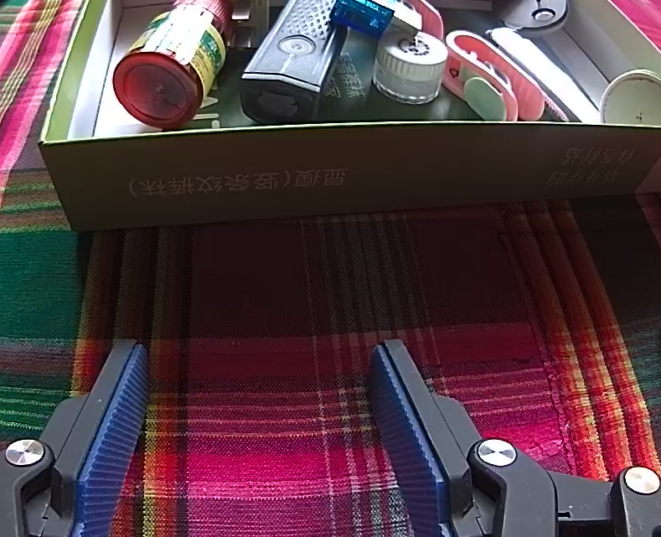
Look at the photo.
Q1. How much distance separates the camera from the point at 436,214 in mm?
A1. 161

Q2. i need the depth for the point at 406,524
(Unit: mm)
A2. 110

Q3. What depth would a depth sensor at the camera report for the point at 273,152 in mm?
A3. 128

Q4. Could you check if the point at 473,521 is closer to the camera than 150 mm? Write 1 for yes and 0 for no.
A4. 1

